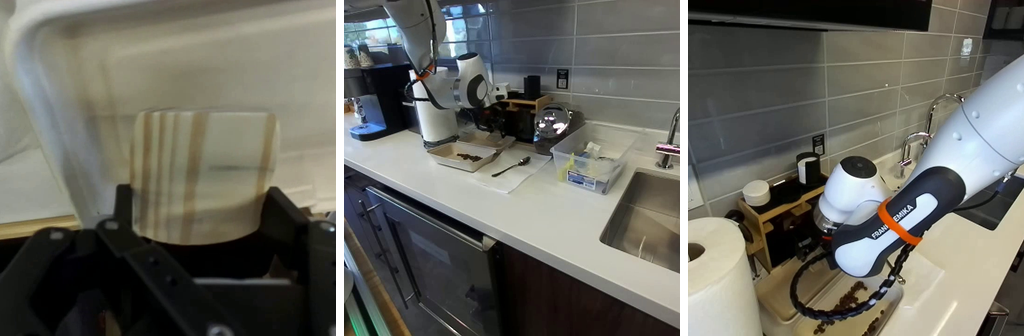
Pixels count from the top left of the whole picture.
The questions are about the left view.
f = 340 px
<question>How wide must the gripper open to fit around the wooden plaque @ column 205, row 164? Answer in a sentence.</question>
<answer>A grasp on the wooden plaque @ column 205, row 164 requires a jaw opening of about 2.6 inches.</answer>
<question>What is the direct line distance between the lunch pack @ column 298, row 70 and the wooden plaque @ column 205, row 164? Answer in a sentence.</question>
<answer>In the real scene, the lunch pack @ column 298, row 70 and the wooden plaque @ column 205, row 164 are separated by 3.2 inches, point to point.</answer>
